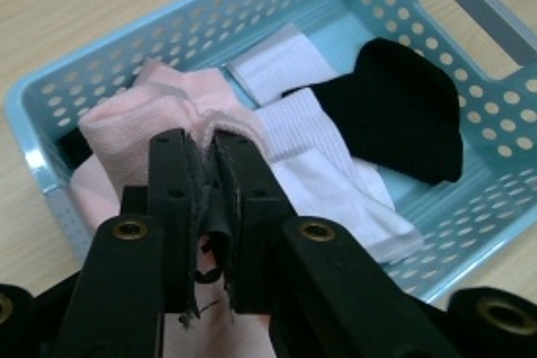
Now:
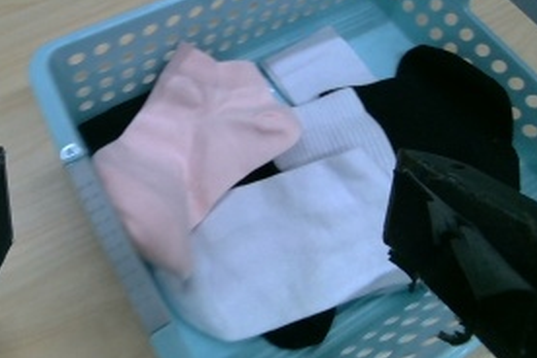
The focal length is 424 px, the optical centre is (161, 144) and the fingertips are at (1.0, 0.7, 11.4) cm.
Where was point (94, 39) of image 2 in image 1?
[63, 71]
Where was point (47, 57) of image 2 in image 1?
[21, 92]
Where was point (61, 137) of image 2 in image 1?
[36, 169]
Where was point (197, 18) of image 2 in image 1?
[159, 36]
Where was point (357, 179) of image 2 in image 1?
[312, 178]
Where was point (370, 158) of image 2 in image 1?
[325, 157]
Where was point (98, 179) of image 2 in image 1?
[74, 205]
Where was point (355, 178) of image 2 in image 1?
[310, 176]
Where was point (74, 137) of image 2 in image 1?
[49, 164]
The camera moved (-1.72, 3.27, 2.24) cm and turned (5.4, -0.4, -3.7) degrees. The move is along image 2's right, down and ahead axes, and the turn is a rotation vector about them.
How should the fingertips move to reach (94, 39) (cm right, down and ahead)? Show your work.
Same point in image 1: (63, 71)
Lens distortion: small
Without the rotation = (63, 71) rotated by (-5.4, 0.4, 3.7) degrees = (71, 106)
Parallax in y = 106 - 39 = 67 px
Pixels from centre = 106 - 144 = -38 px
Depth = (focal length · move down - pixels from centre · move ahead) / parallax = (424 · 3.27 - (-38) · 2.24) / 67 = (1386.48 - (-85.12)) / 67 = 1471.6 / 67 = 22.0 cm
Right of the camera = (x - centre x) · depth / focal length = (94 - 161) · 22.0 / 424 = -3.5 cm
Down from the camera = (y - centre y) · depth / focal length = (39 - 144) · 22.0 / 424 = -5.4 cm
Offset = (right, down, depth) - fingertips = (-3.5, -5.4, 22.0) - (1.0, 0.7, 11.4) = (-4.5, -6.1, 10.6) cm
Is that point where the fingertips would close? no
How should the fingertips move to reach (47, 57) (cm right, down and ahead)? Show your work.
Same point in image 1: (21, 92)
Lens distortion: small
Without the rotation = (21, 92) rotated by (-5.4, 0.4, 3.7) degrees = (28, 124)
Parallax in y = 124 - 57 = 67 px
Pixels from centre = 124 - 144 = -20 px
Depth = (focal length · move down - pixels from centre · move ahead) / parallax = (424 · 3.27 - (-20) · 2.24) / 67 = (1386.48 - (-44.8)) / 67 = 1431.28 / 67 = 21.4 cm
Right of the camera = (x - centre x) · depth / focal length = (47 - 161) · 21.4 / 424 = -5.8 cm
Down from the camera = (y - centre y) · depth / focal length = (57 - 144) · 21.4 / 424 = -4.4 cm
Offset = (right, down, depth) - fingertips = (-5.8, -4.4, 21.4) - (1.0, 0.7, 11.4) = (-6.8, -5.1, 10.0) cm
Is that point where the fingertips would close? no
